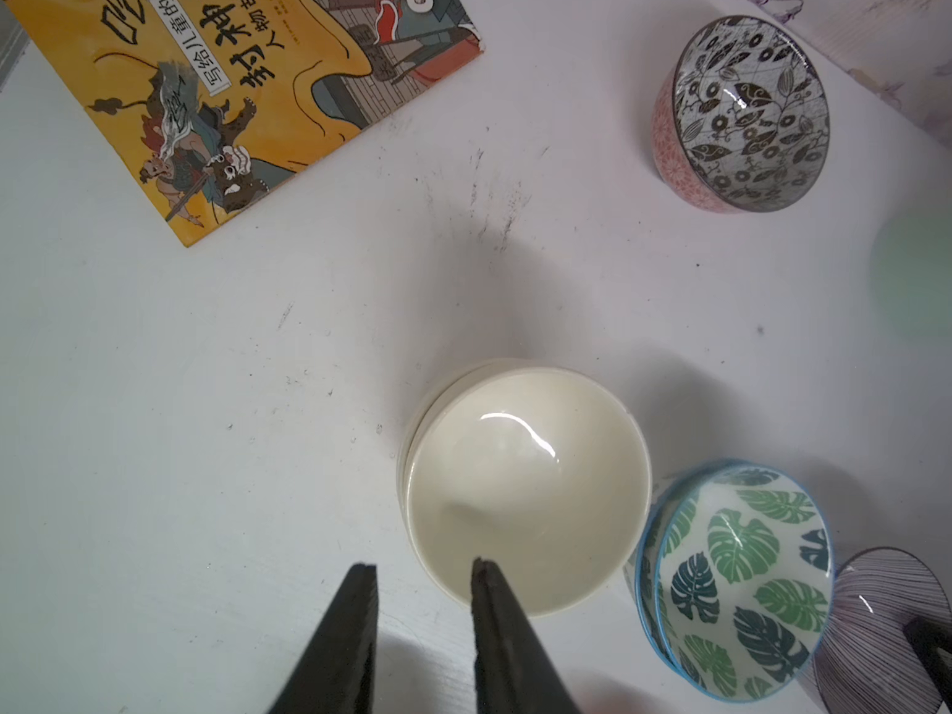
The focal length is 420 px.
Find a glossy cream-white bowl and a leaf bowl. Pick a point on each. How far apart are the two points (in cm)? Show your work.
Glossy cream-white bowl: pixel (526, 476), depth ≈ 24.2 cm
Leaf bowl: pixel (740, 113), depth ≈ 30.0 cm
Difference in the image plane ≈ 28.4 cm
Depth difference = 30.0 − 24.2 = 5.8 cm
Straight-line distance = √(difference in the image plane² + depth difference²) = √(28.4² + 5.8²) = 29.0 cm
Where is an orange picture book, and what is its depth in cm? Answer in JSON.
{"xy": [225, 79], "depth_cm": 24.3}
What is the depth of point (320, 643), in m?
0.070
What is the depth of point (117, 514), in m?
0.232
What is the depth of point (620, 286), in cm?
29.9
